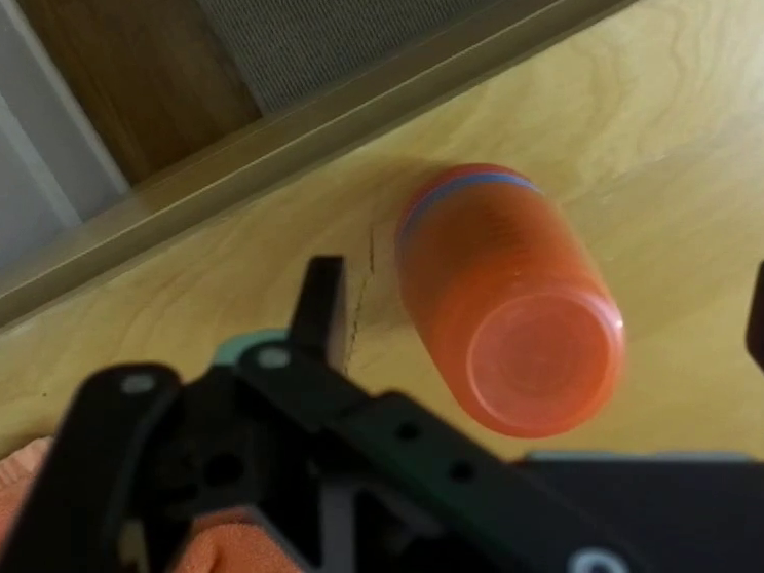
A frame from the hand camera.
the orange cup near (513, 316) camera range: 9 inches
